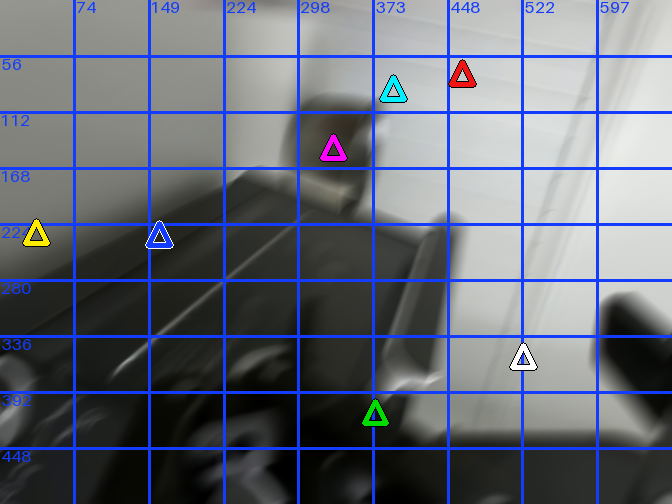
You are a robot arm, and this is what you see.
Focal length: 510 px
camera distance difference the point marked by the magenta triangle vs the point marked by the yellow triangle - 11.4 inches.
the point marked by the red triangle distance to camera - 41.6 inches.
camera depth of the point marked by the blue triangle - 12.9 inches.
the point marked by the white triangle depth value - 51.6 inches.
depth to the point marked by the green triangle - 3.6 inches.
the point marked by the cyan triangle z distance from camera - 43.5 inches.
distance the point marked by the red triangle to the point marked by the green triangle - 42.3 inches.
